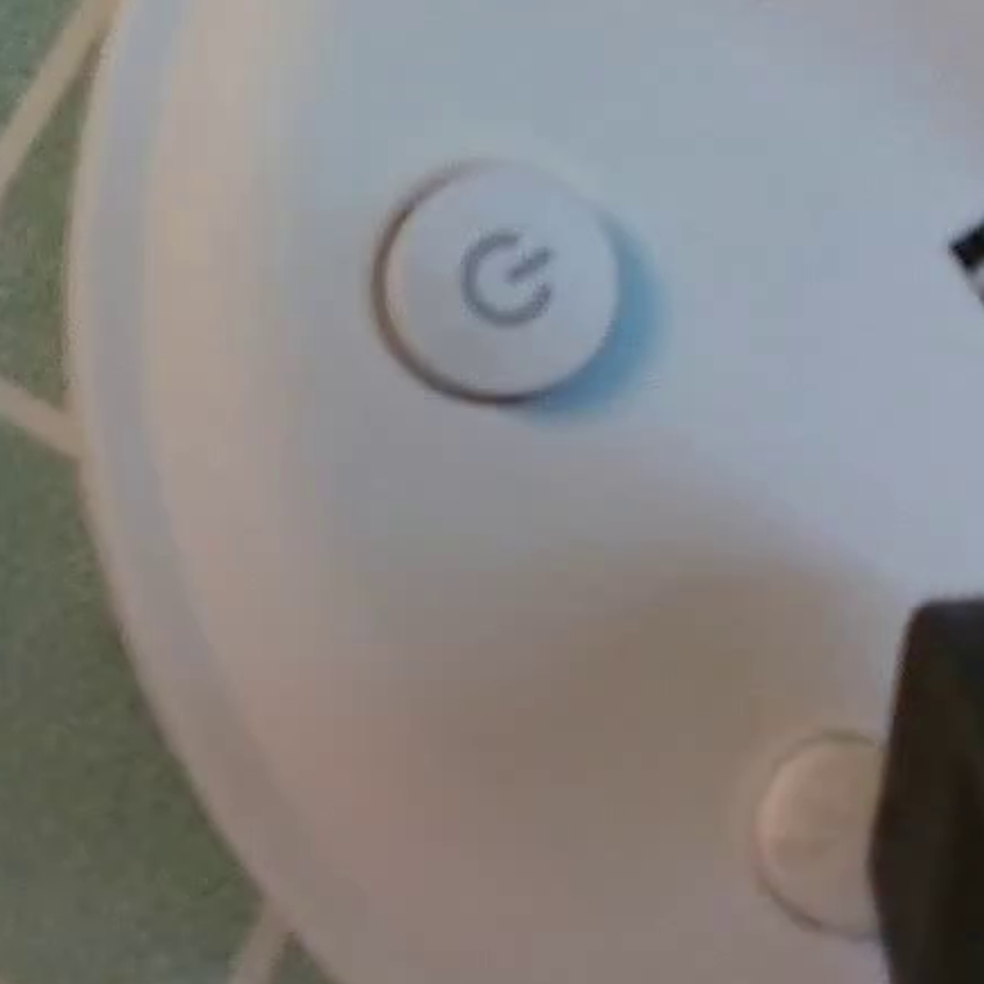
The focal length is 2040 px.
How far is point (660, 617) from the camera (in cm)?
13.1
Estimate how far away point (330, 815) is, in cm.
13.1
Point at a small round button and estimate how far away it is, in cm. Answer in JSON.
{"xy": [499, 251], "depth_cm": 13.0}
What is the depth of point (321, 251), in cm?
13.1
